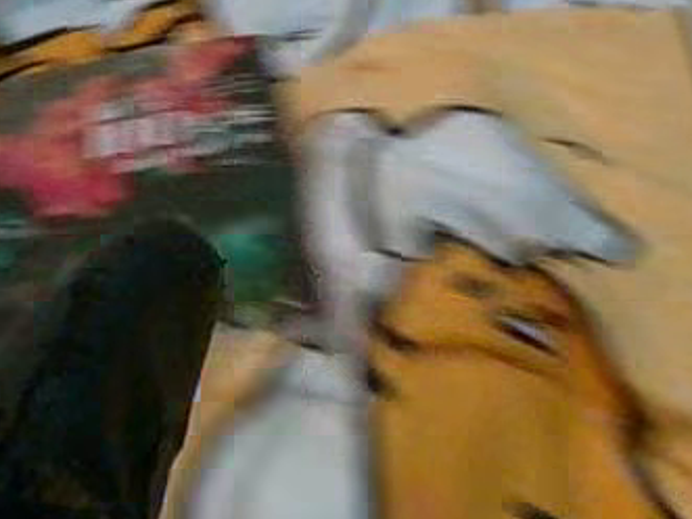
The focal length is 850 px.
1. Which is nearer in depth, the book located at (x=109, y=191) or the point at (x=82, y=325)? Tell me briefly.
Looks like the point at (x=82, y=325).
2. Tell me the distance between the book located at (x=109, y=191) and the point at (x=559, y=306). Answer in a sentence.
It's about 19.1 cm.
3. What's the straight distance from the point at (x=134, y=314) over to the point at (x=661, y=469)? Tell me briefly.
Roughly 22.5 cm.
